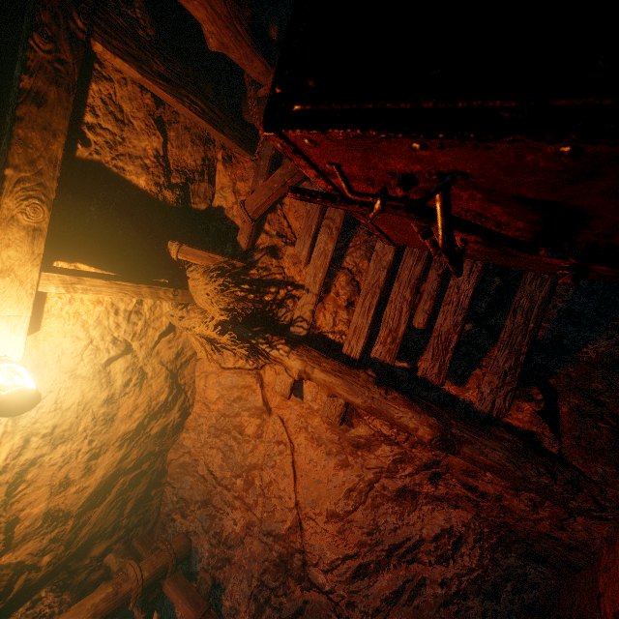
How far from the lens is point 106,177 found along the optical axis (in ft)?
9.63

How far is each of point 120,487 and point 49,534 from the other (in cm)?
84

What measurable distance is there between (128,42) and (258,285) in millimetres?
2368

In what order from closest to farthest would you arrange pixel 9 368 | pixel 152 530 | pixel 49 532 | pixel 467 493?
pixel 9 368, pixel 467 493, pixel 49 532, pixel 152 530

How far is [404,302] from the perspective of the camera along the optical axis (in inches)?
121

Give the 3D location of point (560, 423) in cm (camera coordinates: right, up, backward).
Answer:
(194, -88, -240)

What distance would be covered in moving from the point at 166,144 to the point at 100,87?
66cm

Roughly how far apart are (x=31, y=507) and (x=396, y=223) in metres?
4.40

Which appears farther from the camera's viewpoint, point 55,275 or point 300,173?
point 300,173

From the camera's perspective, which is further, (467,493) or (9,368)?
(467,493)

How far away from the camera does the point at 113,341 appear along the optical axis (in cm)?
344

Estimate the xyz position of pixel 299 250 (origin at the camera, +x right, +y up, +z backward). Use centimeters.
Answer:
(-12, 71, -370)

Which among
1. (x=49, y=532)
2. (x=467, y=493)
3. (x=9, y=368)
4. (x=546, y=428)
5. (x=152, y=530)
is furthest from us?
(x=152, y=530)

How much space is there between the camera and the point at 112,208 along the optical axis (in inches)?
121

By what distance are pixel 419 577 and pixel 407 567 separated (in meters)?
0.14

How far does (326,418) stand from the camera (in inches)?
144

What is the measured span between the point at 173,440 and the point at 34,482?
1730 millimetres

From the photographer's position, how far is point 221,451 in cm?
449

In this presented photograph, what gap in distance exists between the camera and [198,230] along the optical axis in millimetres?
3926

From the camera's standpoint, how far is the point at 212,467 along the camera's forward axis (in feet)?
15.0

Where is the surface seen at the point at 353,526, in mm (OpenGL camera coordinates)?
(502, -2476, -3529)

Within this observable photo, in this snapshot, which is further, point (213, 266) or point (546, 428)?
point (213, 266)

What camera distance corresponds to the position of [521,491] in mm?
2428
